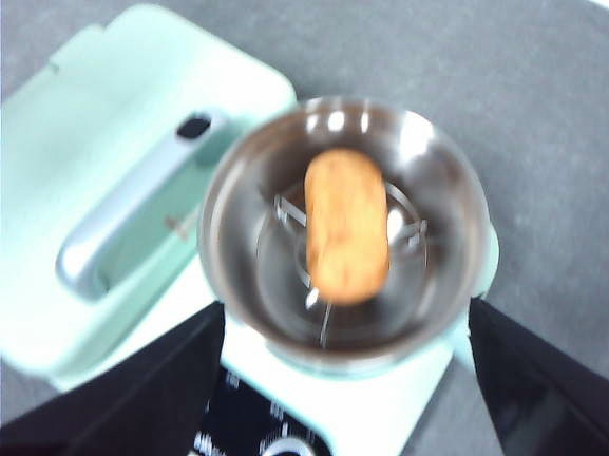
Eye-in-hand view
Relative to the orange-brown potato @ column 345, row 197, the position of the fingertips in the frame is lower.
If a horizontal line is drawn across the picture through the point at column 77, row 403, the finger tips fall above it.
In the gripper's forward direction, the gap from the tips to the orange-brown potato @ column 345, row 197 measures 6 in.
